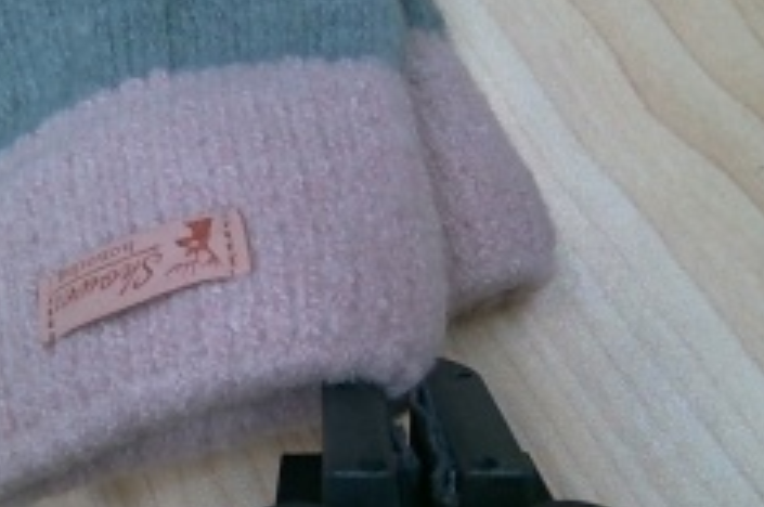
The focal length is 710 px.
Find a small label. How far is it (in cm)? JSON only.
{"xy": [173, 258], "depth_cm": 11.4}
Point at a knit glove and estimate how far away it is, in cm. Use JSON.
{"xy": [121, 105], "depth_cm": 12.6}
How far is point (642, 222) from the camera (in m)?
0.133
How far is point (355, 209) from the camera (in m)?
0.116
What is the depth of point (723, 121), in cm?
13.7
